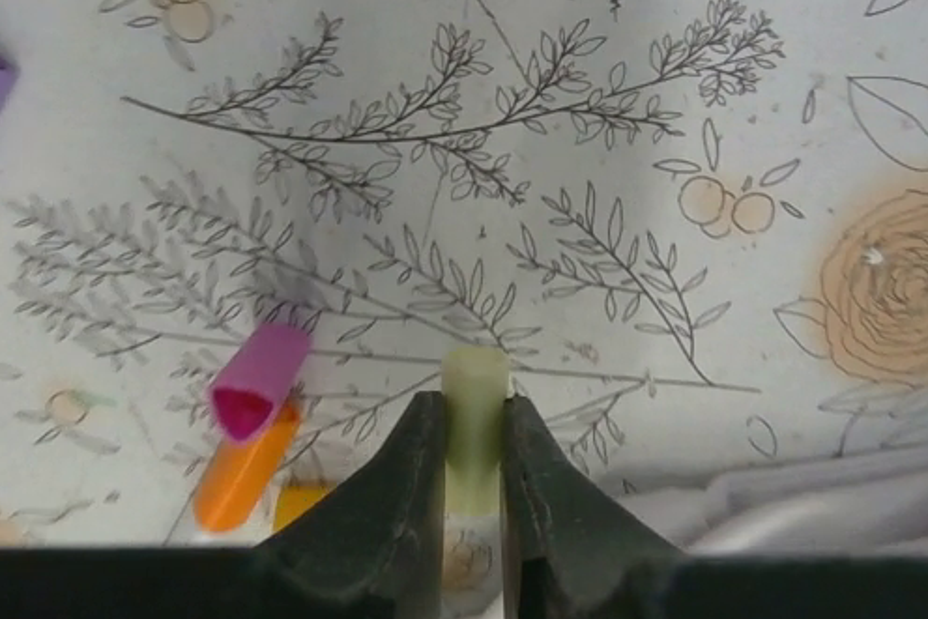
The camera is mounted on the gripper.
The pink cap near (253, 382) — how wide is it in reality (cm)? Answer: 1.2 cm
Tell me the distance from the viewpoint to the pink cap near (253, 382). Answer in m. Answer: 0.142 m
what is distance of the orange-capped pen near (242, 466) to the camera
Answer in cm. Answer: 16.8 cm
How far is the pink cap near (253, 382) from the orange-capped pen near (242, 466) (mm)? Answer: 34 mm
